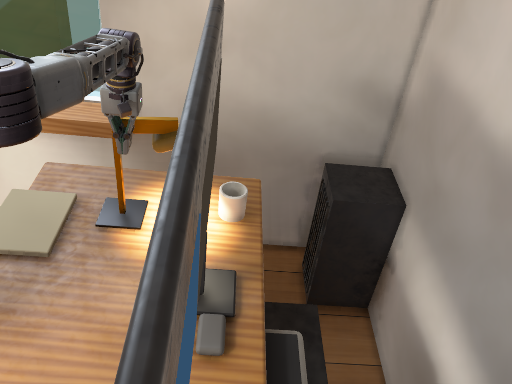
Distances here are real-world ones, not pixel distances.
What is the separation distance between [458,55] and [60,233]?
50.02 inches

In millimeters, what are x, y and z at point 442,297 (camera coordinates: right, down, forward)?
(568, 321, 1434)

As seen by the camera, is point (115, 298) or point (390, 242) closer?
point (115, 298)

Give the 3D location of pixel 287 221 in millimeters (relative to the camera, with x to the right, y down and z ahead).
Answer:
(154, 144, 2303)

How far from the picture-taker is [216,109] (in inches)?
35.95

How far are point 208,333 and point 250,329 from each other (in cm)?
10.0

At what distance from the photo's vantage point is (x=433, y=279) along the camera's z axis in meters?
1.503

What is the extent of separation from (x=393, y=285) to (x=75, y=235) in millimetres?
1207

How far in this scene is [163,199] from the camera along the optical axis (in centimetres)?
43.0

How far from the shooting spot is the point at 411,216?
1717mm

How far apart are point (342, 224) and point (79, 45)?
1240mm

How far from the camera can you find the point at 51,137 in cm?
200.7

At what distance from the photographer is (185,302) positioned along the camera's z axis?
0.462 metres

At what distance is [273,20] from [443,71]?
0.621 meters

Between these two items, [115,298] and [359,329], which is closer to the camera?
[115,298]

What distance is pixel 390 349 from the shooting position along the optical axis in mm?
1820

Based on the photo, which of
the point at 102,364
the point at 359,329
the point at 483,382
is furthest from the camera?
the point at 359,329

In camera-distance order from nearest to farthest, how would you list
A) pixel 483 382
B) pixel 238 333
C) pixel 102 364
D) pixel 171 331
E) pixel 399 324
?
pixel 171 331 → pixel 102 364 → pixel 238 333 → pixel 483 382 → pixel 399 324

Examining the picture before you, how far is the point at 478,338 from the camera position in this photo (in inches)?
48.12

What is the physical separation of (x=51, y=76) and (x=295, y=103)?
4.413 feet

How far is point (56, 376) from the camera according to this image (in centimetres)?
91.6

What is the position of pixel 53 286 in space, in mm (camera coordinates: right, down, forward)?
(-467, 218, 1087)

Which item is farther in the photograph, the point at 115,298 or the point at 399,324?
the point at 399,324
